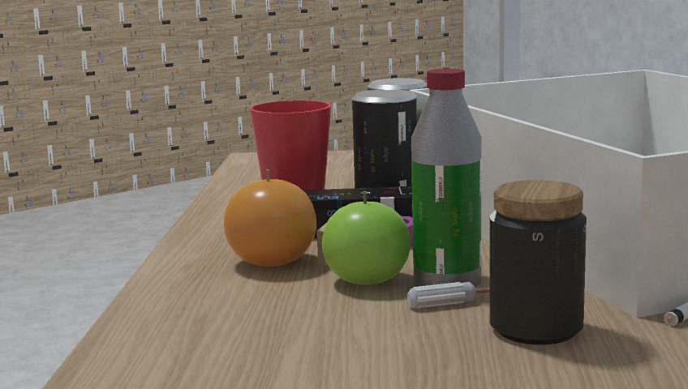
For this photo, is the cup seen at 293,141 or the screwdriver seen at 443,294 closer to the camera?
Answer: screwdriver
Which one is farther, camera-wise: the battery seen at 677,315 or pixel 328,181?
Answer: pixel 328,181
Tell me which of pixel 483,345 and the can seen at 383,137 is more distant from the lens.
Answer: can seen at 383,137
i need the depth for pixel 577,231
(in mm)
Answer: 703
For this image, determine the depth of pixel 390,149. (in mm)
Answer: 1047
